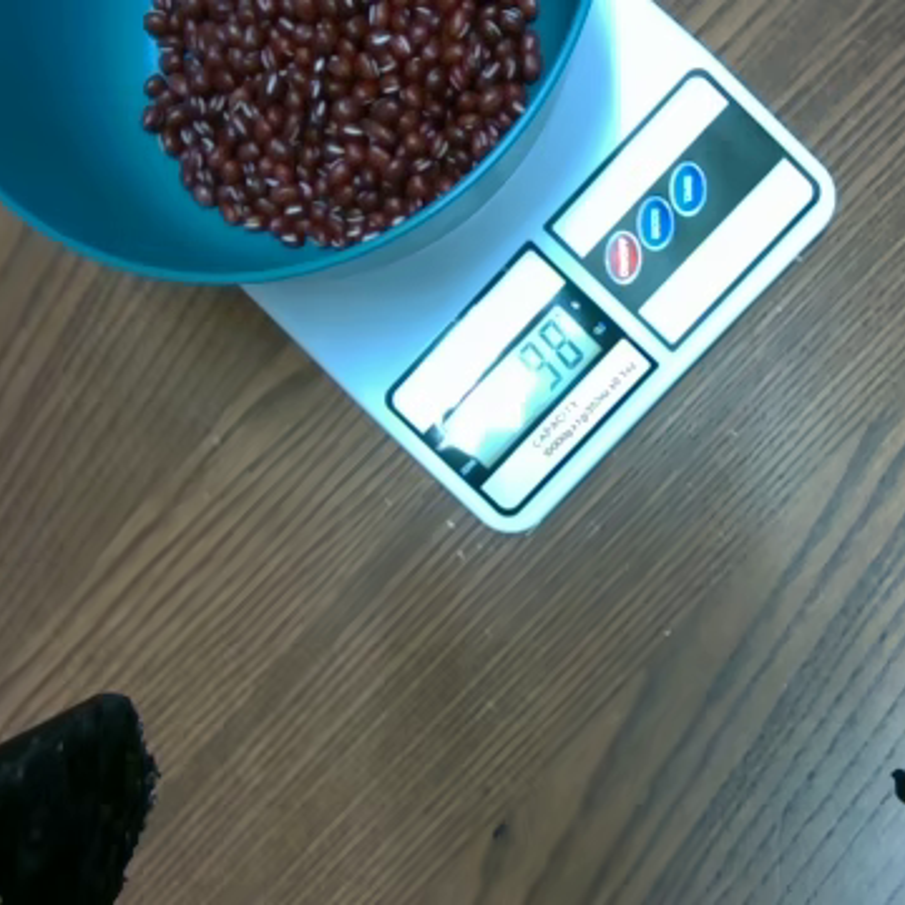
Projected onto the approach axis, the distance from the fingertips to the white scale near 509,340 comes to 0.17 metres.
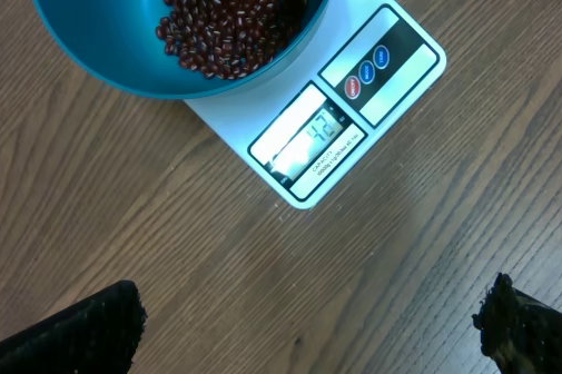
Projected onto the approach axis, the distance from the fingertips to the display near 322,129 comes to 0.17 metres.
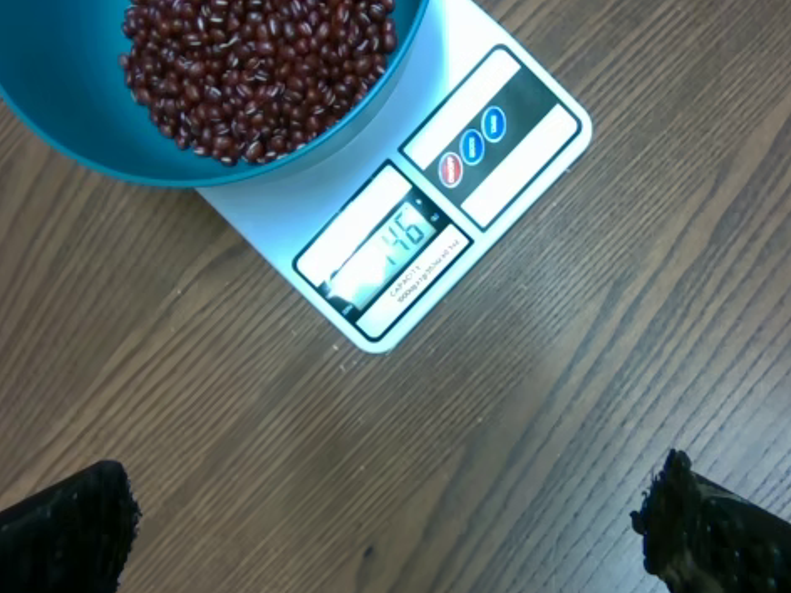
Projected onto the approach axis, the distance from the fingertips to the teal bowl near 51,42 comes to 0.17 metres.
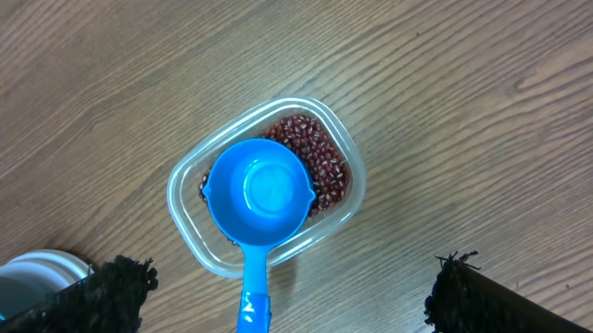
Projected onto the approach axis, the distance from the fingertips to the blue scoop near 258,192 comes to 0.16 metres.
